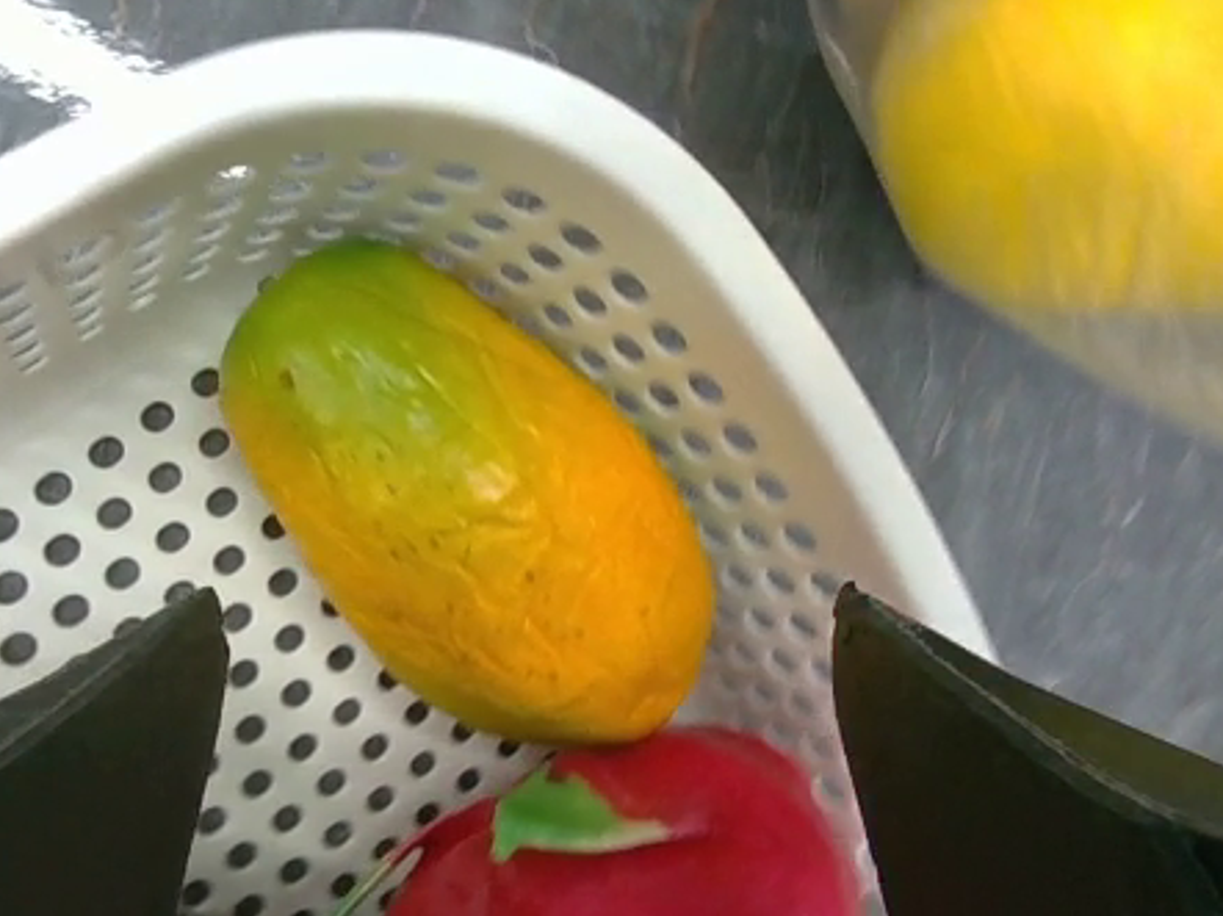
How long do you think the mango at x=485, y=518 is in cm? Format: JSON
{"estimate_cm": 10.6}
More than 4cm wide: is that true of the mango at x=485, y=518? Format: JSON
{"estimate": true}
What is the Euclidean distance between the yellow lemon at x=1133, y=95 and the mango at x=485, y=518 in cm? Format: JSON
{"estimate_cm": 11.3}
